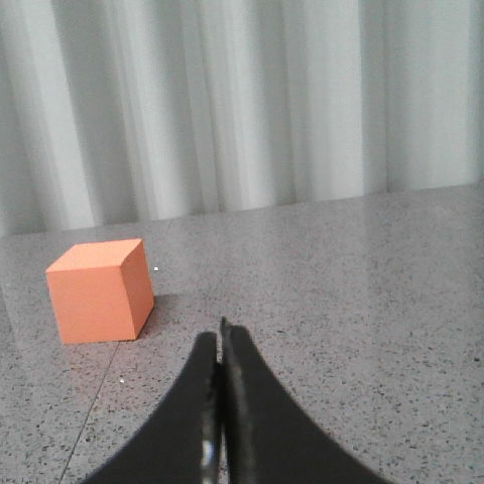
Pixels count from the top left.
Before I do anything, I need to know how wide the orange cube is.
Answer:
About 85 millimeters
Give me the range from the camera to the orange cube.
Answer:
About 373 millimeters
